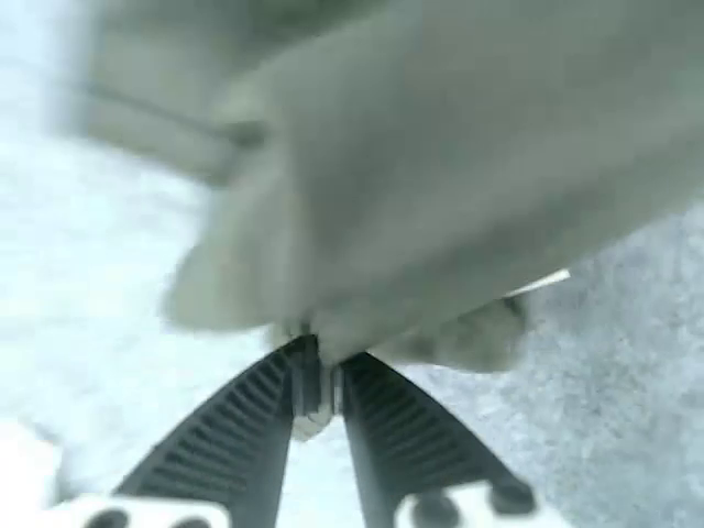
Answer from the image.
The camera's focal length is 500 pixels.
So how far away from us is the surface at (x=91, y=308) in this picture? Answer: About 20.6 centimeters.
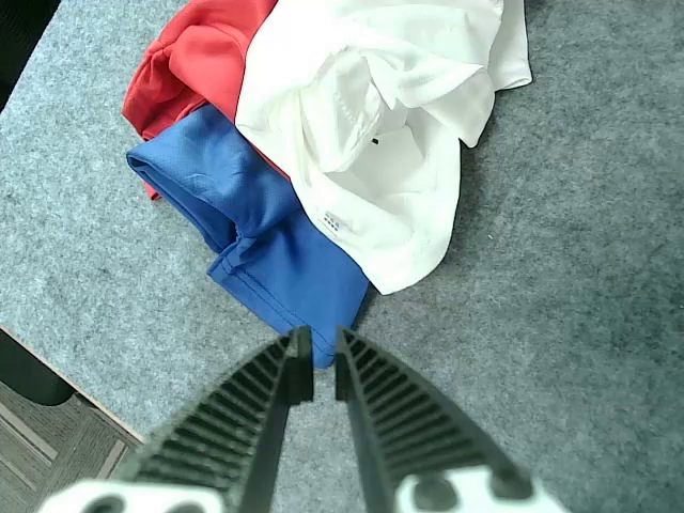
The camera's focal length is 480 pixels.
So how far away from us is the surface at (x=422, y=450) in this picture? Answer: About 8.4 centimeters.
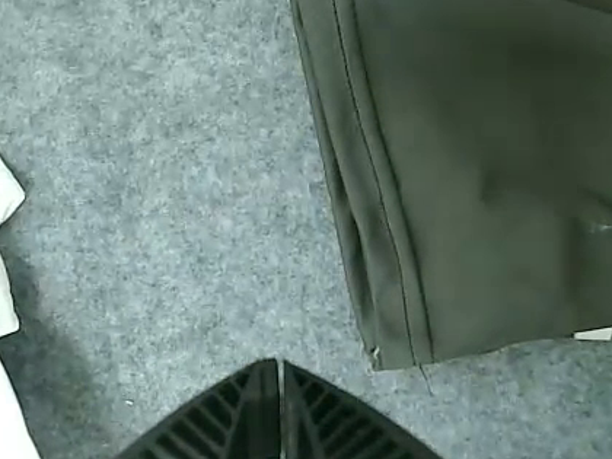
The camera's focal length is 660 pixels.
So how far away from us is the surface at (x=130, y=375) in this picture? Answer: About 26.7 centimeters.
